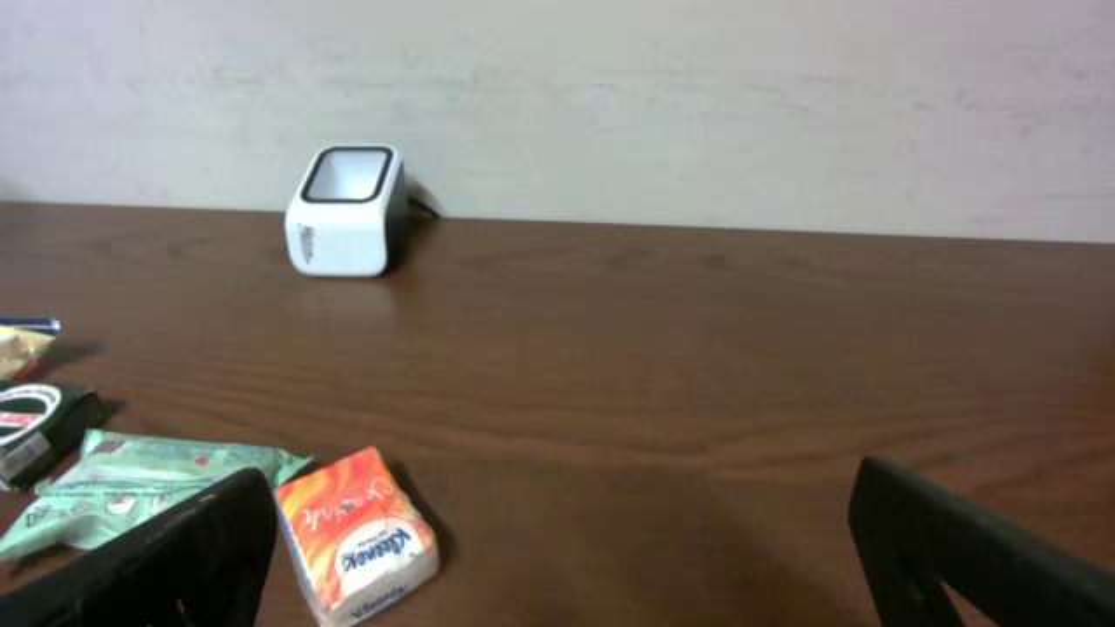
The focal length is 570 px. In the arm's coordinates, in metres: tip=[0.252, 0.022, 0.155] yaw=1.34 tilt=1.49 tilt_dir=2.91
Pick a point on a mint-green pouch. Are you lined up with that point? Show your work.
Mint-green pouch: pixel (136, 472)
Going straight down, the gripper lands: below the image
Offset right in the image ≈ -0.205 m
Offset up in the image ≈ 0.134 m
Image right, in the arm's axes = (cos(yaw), sin(yaw)) = (cos(1.34), sin(1.34)) = (0.229, 0.973)
Image up, in the arm's axes = (-sin(yaw), cos(yaw)) = (-0.973, 0.229)
Move = offset right × image right + offset up × image up = -0.205 × (0.229, 0.973) + 0.134 × (-0.973, 0.229) = (-0.177, -0.169) m
Goal = tip + move = (0.252, 0.022) + (-0.177, -0.169) = (0.075, -0.147) m
Distance to move = √((-0.177)² + (-0.169)²) = 0.245 m
Lined up (within 0.02 m)? 0.245 ≥ 0.02, so no
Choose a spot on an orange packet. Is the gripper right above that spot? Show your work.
Orange packet: pixel (361, 542)
Going straight down, the gripper lands: below the image
Offset right in the image ≈ -0.083 m
Offset up in the image ≈ 0.094 m
Image right, in the arm's axes = (cos(yaw), sin(yaw)) = (cos(1.34), sin(1.34)) = (0.229, 0.973)
Image up, in the arm's axes = (-sin(yaw), cos(yaw)) = (-0.973, 0.229)
Move = offset right × image right + offset up × image up = -0.083 × (0.229, 0.973) + 0.094 × (-0.973, 0.229) = (-0.110, -0.059) m
Goal = tip + move = (0.252, 0.022) + (-0.110, -0.059) = (0.142, -0.037) m
Distance to move = √((-0.110)² + (-0.059)²) = 0.125 m
Lined up (within 0.02 m)? 0.125 ≥ 0.02, so no
